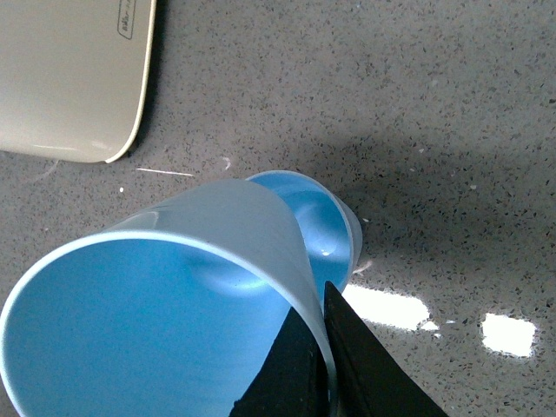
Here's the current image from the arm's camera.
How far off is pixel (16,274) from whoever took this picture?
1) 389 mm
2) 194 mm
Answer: 1
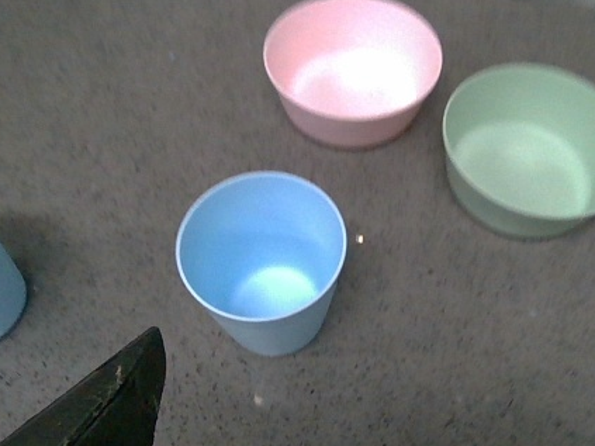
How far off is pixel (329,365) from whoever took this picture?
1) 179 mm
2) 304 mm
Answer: 2
